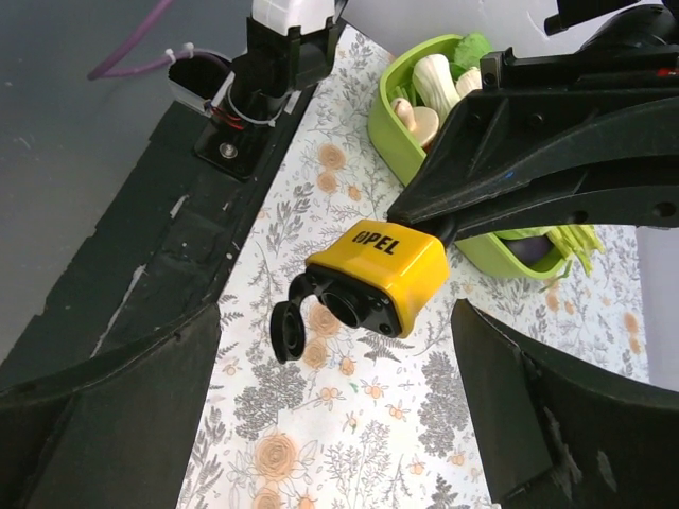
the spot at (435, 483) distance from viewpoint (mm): 456
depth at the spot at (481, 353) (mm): 119
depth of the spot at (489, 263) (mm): 559
